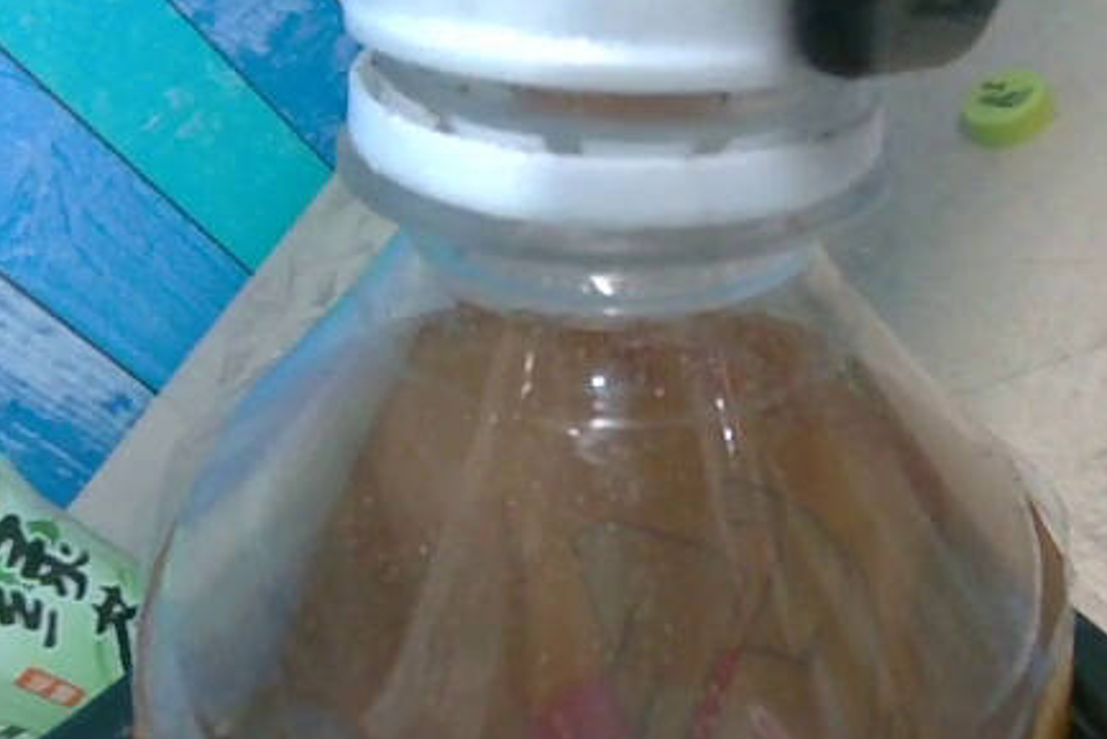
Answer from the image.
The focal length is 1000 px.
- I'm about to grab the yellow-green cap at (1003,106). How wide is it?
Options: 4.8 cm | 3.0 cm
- 3.0 cm
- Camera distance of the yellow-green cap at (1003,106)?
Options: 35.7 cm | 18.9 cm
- 35.7 cm
